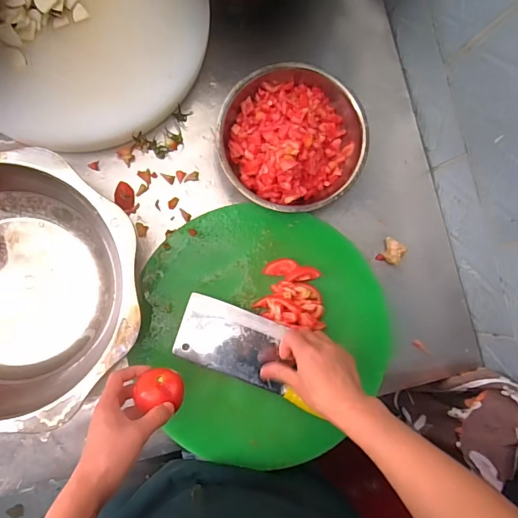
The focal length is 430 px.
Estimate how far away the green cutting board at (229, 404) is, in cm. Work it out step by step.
Edge pixels: (259, 206), (259, 470)
Actual size ~ 39.2 cm
Size in the image = 470 - 206 = 264 px
Distance = focal length * actual size / size in the image = 430 * 39.2 / 264 = 63.8 cm
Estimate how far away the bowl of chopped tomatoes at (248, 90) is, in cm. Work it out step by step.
Edge pixels: (216, 137), (369, 137)
Actual size ~ 24.2 cm
Size in the image = 369 - 216 = 153 px
Distance = focal length * actual size / size in the image = 430 * 24.2 / 153 = 68.0 cm
